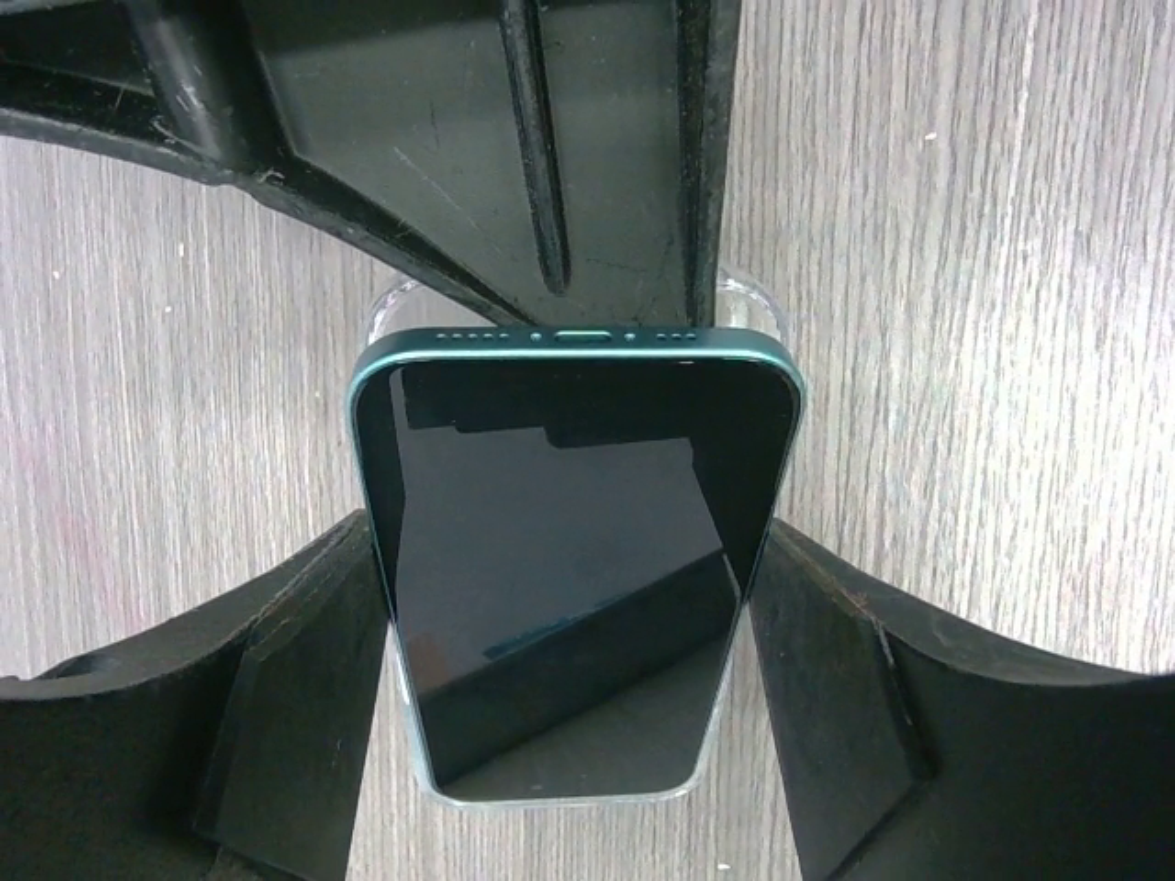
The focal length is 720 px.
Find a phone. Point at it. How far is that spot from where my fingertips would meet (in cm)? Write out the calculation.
Where the fingertips would meet: pixel (572, 532), depth ≈ 14.9 cm
Phone: pixel (573, 485), depth ≈ 11.4 cm
Ahead = object depth - fingertip depth = 11.4 - 14.9 = -3.5 cm
Right of the fingertips ≈ 0.1 cm
Down from the fingertips ≈ -1.2 cm
Total distance = √(ahead² + right² + down²) = √((-3.5)² + 0.1² + (-1.2)²) = 3.7 cm
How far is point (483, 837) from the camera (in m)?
0.234
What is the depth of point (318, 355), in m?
0.234
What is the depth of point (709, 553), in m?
0.125
